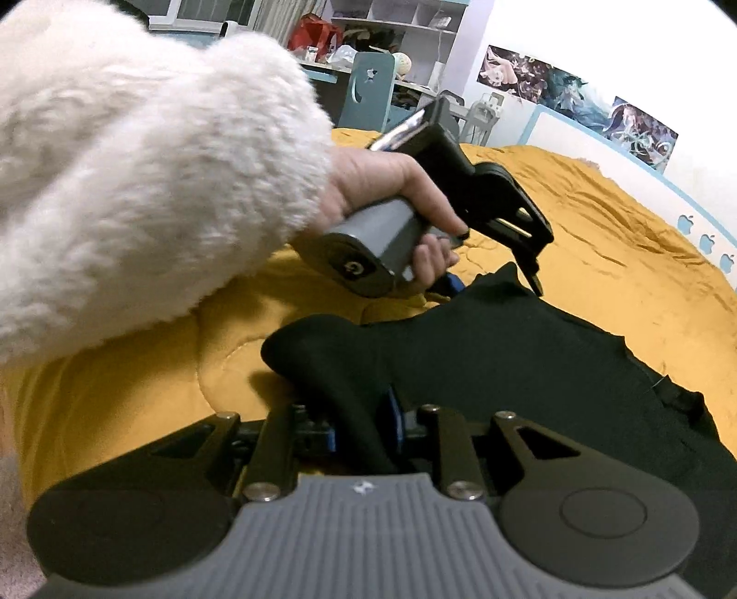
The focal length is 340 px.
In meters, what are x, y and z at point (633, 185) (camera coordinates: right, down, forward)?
(1.419, -0.653, 1.322)

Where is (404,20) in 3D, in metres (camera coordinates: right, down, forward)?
(0.258, -1.926, 1.676)

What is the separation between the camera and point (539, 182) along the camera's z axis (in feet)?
4.001

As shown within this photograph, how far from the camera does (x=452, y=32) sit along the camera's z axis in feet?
4.866

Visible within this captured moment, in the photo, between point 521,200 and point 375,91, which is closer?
point 521,200

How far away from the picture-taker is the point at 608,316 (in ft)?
1.276

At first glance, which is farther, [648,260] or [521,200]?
[648,260]

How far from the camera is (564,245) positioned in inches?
24.62

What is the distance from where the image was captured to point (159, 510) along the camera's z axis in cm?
4.6

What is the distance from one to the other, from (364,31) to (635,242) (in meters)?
2.344

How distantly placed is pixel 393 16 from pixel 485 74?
0.786m

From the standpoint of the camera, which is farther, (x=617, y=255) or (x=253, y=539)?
(x=617, y=255)

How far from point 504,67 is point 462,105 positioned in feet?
1.548

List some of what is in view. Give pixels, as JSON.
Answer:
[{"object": "black garment", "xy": [507, 350]}]

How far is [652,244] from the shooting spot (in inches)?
42.91

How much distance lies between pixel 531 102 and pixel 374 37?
4.236 ft

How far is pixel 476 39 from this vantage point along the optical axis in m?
1.543

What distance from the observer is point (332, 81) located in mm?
1768
